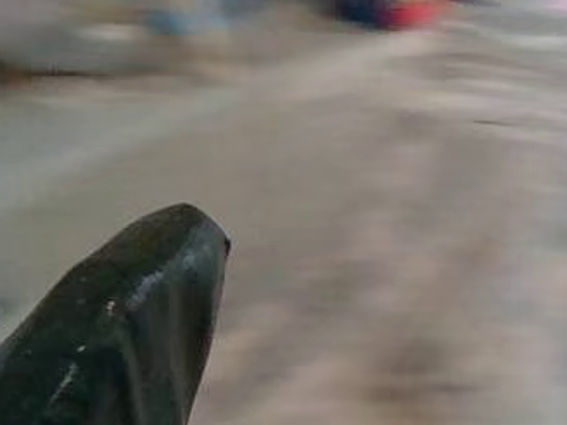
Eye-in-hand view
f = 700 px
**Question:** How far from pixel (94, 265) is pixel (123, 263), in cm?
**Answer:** 0.4 centimetres

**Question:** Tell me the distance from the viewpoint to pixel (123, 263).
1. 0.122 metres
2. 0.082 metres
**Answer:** 2.

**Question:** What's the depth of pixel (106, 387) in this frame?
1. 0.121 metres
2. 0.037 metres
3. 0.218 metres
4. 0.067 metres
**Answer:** 4.

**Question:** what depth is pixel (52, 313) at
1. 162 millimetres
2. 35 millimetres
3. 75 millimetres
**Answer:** 3.

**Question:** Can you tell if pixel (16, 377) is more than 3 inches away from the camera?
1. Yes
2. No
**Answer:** 2.

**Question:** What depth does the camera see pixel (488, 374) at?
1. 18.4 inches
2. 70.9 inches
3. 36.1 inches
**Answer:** 3.

